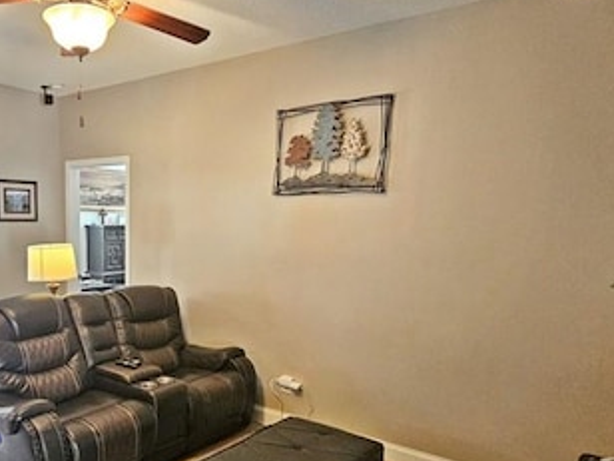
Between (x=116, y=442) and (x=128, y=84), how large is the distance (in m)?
3.11

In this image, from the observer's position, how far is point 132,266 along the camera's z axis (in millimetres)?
4593

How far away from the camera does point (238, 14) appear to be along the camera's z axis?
10.9 feet

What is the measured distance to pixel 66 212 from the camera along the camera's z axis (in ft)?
16.7

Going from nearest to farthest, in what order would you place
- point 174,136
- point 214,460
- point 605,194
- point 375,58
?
1. point 214,460
2. point 605,194
3. point 375,58
4. point 174,136

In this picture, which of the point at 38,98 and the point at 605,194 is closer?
the point at 605,194

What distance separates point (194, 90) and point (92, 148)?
1271mm

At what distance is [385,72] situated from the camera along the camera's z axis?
3.59 metres

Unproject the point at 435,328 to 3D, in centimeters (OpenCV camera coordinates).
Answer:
(71, 60, 339)

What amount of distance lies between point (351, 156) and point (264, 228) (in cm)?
77

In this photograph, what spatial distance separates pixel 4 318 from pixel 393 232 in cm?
240

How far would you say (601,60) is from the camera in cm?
310

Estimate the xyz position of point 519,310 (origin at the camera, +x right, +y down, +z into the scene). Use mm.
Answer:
(1072, 460, 3191)

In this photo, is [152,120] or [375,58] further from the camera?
[152,120]

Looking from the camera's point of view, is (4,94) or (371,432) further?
(4,94)

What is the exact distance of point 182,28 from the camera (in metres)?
2.54

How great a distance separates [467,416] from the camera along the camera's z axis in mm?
3288

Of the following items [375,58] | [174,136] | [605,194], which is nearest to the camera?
[605,194]

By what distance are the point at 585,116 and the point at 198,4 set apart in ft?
6.63

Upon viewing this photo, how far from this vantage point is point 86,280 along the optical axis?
6472 mm

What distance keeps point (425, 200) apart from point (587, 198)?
29.4 inches

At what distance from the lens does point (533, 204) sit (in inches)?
125

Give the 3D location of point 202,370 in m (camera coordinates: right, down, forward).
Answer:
(-0.75, 1.00, 3.68)
